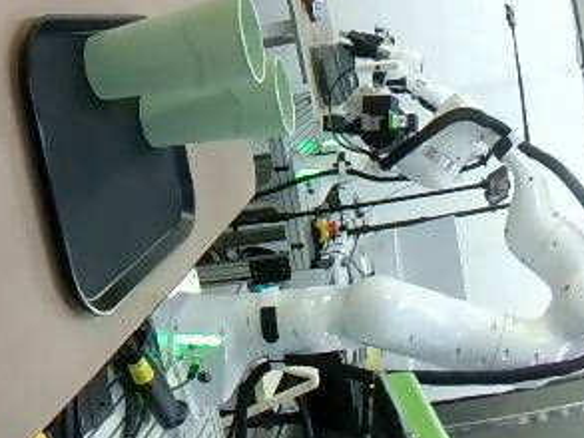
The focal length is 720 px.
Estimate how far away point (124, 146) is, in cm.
74.1
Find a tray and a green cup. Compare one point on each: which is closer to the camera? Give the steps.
Tray: at (116, 194), depth: about 70.0 cm
Green cup: at (206, 44), depth: about 62.3 cm
Comparison: 62.3 < 70.0
Closer: green cup
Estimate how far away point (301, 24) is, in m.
2.467
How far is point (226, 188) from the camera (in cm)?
109.1
